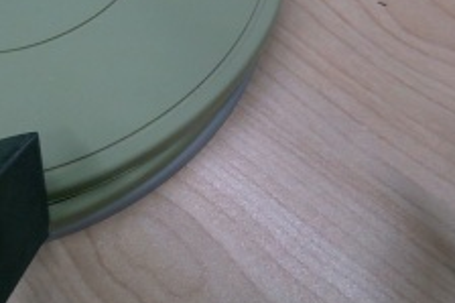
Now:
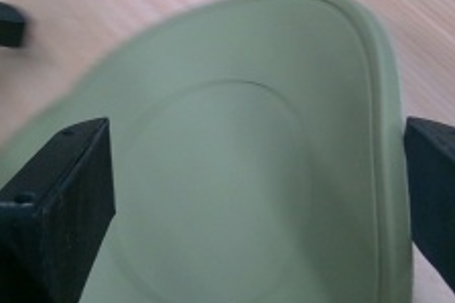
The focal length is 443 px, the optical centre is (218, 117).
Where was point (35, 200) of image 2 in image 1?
on the gripper
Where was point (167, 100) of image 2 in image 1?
out of view
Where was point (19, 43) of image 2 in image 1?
out of view
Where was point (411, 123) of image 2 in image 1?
on the gripper
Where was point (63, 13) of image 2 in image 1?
out of view
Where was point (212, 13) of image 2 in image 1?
out of view
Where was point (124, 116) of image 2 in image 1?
out of view
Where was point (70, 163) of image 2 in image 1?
on the gripper
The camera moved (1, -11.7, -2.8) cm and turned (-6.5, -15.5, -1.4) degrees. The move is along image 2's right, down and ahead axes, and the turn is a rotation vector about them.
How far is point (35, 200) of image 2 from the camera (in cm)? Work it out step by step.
In image 1: it moves with the camera, so can't triangulate
Estimated depth ≈ 6.5 cm
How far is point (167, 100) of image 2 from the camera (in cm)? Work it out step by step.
In image 1: out of view, so can't triangulate
Estimated depth ≈ 18.2 cm
